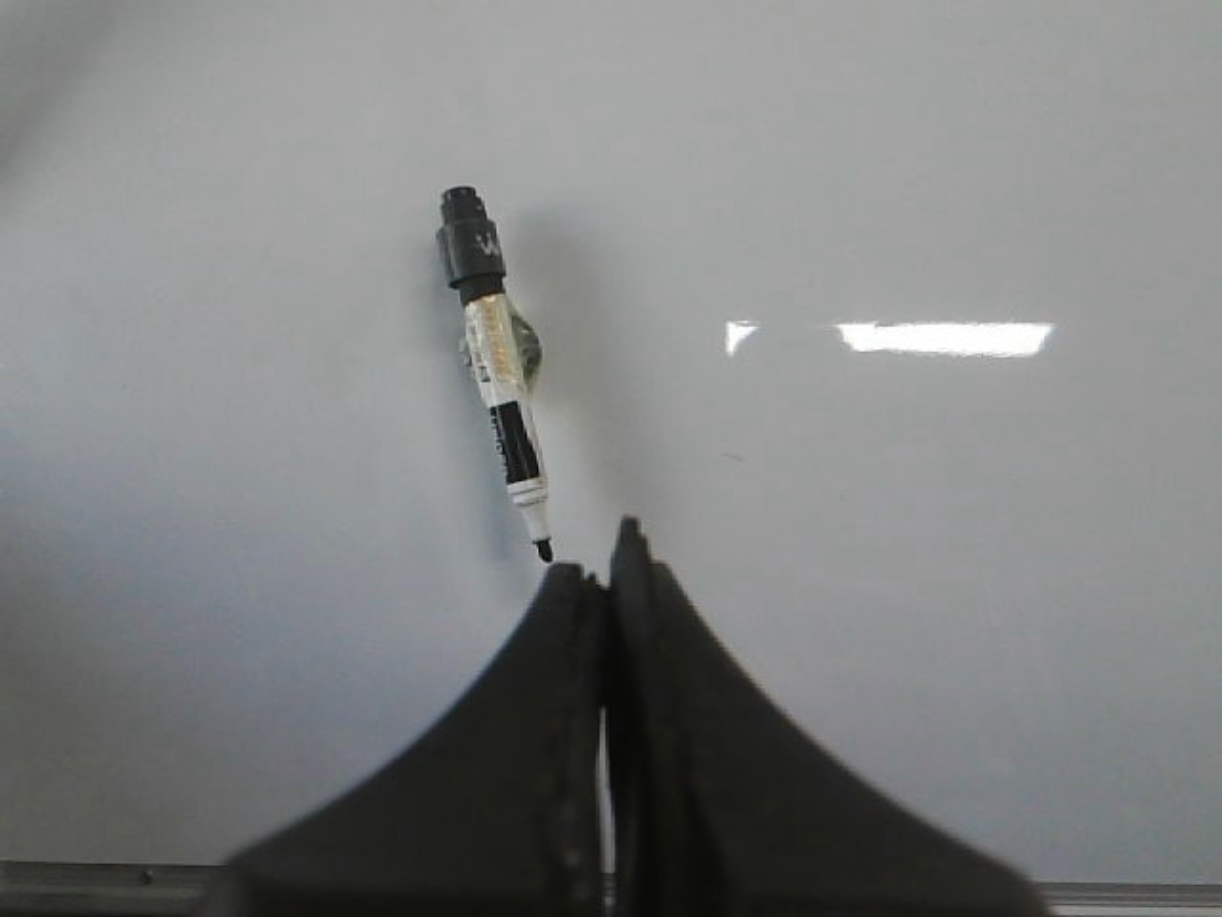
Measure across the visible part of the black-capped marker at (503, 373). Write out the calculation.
Real size ≈ 1.6 cm
Edges: (476, 380), (521, 370)
Size in pixels = sqrt((521 - 476)^2 + (380 - 370)^2) = 46 px
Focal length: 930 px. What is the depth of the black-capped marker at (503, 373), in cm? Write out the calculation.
Distance from the camera = focal length * real size / size in pixels = 930 * 1.6 / 46 = 32.3 cm
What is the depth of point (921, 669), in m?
0.350
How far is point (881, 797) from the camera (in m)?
0.070
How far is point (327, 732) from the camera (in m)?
0.361
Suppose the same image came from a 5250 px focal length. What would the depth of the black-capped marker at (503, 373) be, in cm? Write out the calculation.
Distance from the camera = focal length * real size / size in pixels = 5250 * 1.6 / 46 = 182.6 cm
